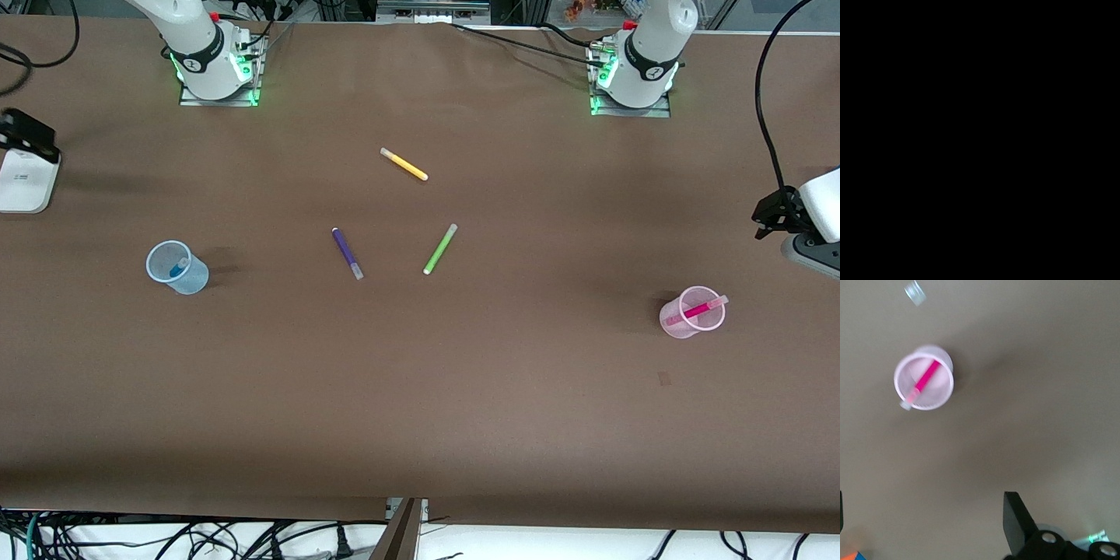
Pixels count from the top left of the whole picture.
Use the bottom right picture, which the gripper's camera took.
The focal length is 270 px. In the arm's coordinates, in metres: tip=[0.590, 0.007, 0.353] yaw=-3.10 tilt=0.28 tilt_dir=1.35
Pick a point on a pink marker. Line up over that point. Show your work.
Pink marker: at (925, 378)
Going straight down, the gripper lands at: (949, 362)
Gap right in the image ≈ -0.037 m
Gap up in the image ≈ -0.017 m
Image right, in the arm's axes = (cos(yaw), sin(yaw)) = (cos(-3.10), sin(-3.10)) = (-0.999, -0.042)
Image up, in the arm's axes = (-sin(yaw), cos(yaw)) = (0.042, -0.999)
Move = gap right * image right + gap up * image up = -0.037 * (-0.999, -0.042) + (-0.017) * (0.042, -0.999) = (0.036, 0.019) m
Target = tip + move = (0.590, 0.007) + (0.036, 0.019) = (0.626, 0.026) m
Length of the move = sqrt(0.036^2 + 0.019^2) = 0.041 m
Lined up before the move (within 0.02 m)? 0.041 >= 0.02, so no
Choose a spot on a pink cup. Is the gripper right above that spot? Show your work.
Pink cup: at (946, 393)
Going straight down, the gripper lands at: (949, 362)
Gap right in the image ≈ -0.002 m
Gap up in the image ≈ -0.041 m
Image right, in the arm's axes = (cos(yaw), sin(yaw)) = (cos(-3.10), sin(-3.10)) = (-0.999, -0.042)
Image up, in the arm's axes = (-sin(yaw), cos(yaw)) = (0.042, -0.999)
Move = gap right * image right + gap up * image up = -0.002 * (-0.999, -0.042) + (-0.041) * (0.042, -0.999) = (0.000, 0.041) m
Target = tip + move = (0.590, 0.007) + (0.000, 0.041) = (0.590, 0.048) m
Length of the move = sqrt(0.000^2 + 0.041^2) = 0.041 m
Lined up (within 0.02 m)? 0.041 >= 0.02, so no
